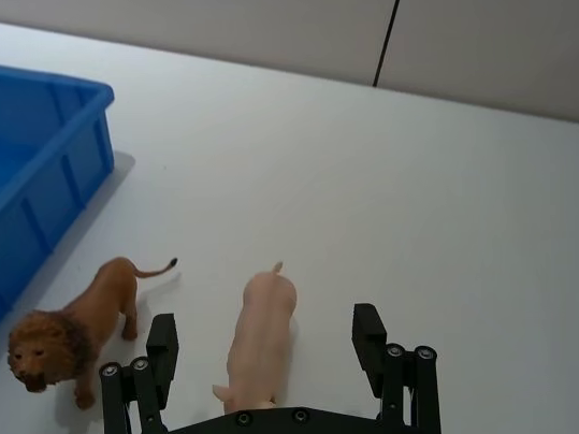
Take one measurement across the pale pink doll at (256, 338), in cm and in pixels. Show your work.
Real span ≈ 3.0 cm
Edges: (236, 332), (290, 349)
Span in pixels = √((290 - 236)² + (349 - 332)²) = 57 px
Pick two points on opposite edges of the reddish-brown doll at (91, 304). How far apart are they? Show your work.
Real span ≈ 7.9 cm
Edges: (36, 392), (122, 257)
Span in pixels = √((122 - 36)² + (392 - 257)²) = 160 px
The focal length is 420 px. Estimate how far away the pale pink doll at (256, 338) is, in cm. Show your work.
Depth = focal length × real span / span in pixels = 420 × 3.0 / 57 = 22.1 cm
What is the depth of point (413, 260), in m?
0.308
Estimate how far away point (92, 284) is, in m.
0.219
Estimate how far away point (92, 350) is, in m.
0.197
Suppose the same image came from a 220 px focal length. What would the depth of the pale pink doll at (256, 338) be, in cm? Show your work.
Depth = focal length × real span / span in pixels = 220 × 3.0 / 57 = 11.6 cm
